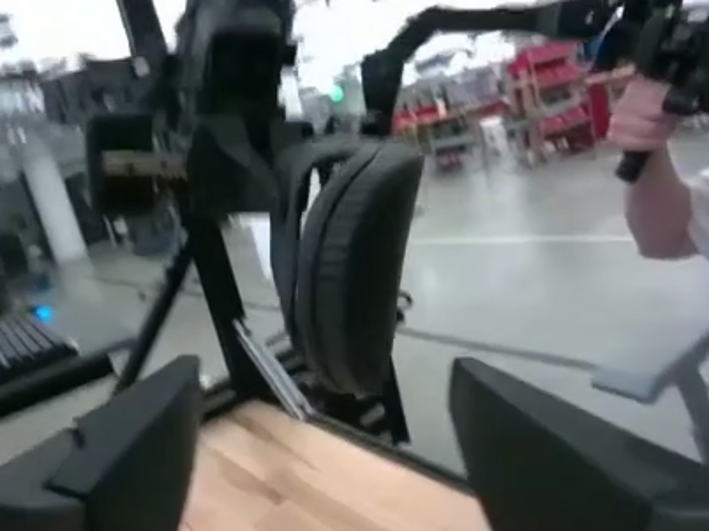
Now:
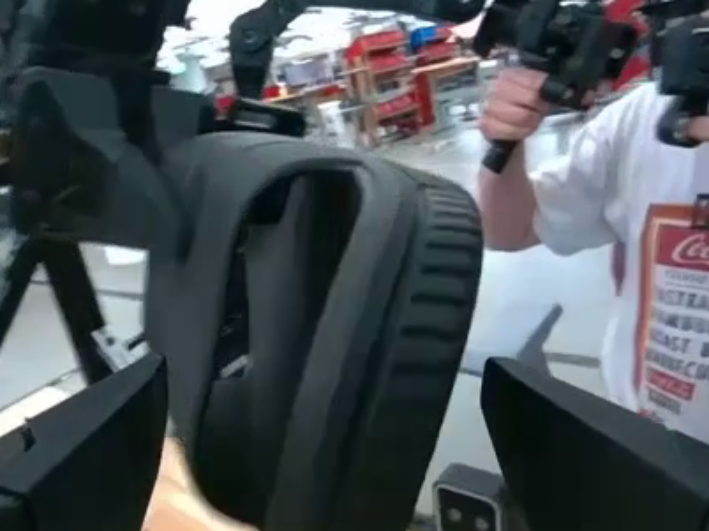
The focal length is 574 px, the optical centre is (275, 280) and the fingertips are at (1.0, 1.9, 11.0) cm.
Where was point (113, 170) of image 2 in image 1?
[247, 171]
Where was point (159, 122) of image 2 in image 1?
[273, 139]
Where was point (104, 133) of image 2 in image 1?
[240, 149]
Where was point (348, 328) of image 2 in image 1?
[309, 253]
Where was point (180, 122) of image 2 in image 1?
[285, 143]
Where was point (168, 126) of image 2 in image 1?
[278, 141]
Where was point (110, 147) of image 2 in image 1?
[243, 157]
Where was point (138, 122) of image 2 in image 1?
[262, 140]
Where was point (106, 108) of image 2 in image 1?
[241, 134]
